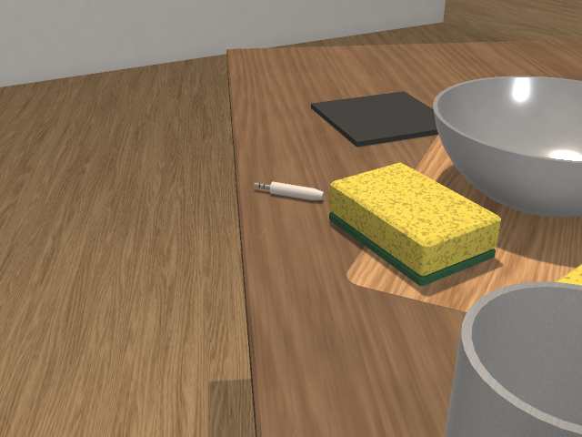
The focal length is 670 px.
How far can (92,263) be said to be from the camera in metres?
1.71

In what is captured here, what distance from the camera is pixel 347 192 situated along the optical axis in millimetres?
423

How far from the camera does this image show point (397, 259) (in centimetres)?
39.3

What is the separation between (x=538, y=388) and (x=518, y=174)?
19.0cm

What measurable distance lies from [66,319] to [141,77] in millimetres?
1787

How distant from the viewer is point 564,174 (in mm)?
392

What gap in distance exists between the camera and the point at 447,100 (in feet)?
1.63

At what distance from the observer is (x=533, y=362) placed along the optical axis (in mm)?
238

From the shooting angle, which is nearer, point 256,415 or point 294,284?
point 256,415

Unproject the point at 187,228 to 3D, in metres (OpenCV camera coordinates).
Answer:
(-0.289, 0.027, 1.866)

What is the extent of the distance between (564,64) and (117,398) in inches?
38.88

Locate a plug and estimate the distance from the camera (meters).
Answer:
[292, 190], 0.474 meters

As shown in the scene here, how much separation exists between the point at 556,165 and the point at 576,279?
8.2cm

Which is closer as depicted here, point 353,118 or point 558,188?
point 558,188

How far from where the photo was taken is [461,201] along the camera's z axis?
0.41 metres

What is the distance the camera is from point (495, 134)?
1.724 feet

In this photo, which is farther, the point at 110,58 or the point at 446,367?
the point at 110,58

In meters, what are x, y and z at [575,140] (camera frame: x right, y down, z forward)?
(0.220, -0.060, 0.516)
